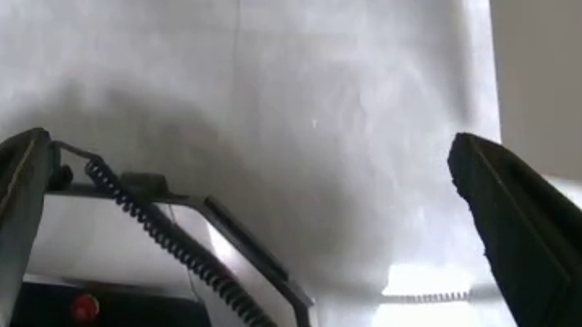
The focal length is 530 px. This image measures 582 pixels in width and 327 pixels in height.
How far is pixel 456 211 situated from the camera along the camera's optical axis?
0.75m

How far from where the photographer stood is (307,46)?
74.7 cm

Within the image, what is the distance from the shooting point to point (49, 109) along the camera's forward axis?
770 mm

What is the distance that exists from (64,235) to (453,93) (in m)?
0.52

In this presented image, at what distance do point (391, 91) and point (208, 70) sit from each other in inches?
10.03

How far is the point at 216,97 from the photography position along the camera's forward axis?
0.76 metres

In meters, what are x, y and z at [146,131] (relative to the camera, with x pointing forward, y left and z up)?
(0.766, 0.213, 0.047)

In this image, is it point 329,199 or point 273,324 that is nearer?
point 273,324

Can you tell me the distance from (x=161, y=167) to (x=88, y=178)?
0.23 metres

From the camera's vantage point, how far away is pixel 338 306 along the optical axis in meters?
0.78

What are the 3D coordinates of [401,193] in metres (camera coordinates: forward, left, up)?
(0.758, -0.147, -0.041)

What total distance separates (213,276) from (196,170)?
0.903ft

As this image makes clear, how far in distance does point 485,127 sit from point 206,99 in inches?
14.84

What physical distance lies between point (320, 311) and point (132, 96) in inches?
16.35

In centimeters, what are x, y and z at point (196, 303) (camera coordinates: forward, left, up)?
(53.8, 9.7, -14.3)

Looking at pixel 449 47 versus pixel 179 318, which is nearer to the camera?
pixel 179 318

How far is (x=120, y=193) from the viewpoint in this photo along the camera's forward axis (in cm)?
51.1

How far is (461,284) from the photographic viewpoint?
0.77 meters

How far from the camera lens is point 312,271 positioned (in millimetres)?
773

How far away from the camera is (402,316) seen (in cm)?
77.4
